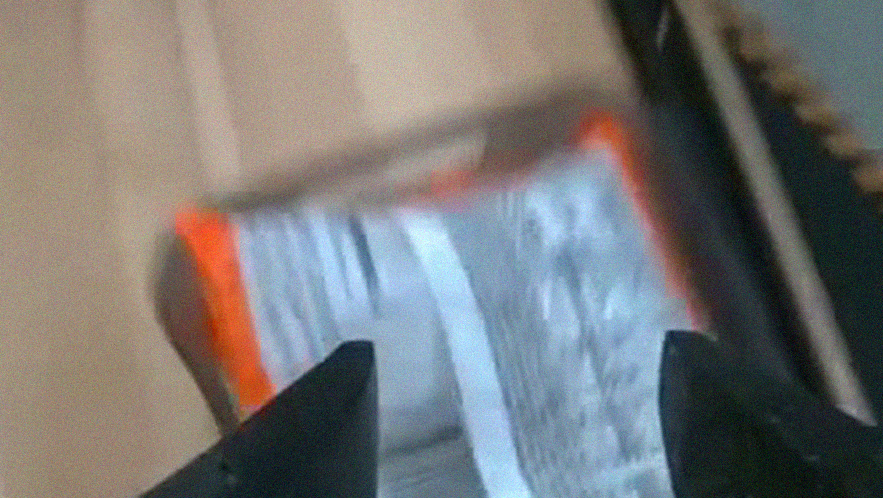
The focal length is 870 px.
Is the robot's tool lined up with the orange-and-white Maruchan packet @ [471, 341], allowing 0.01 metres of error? no
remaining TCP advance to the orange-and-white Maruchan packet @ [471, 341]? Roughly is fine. 0.07 metres
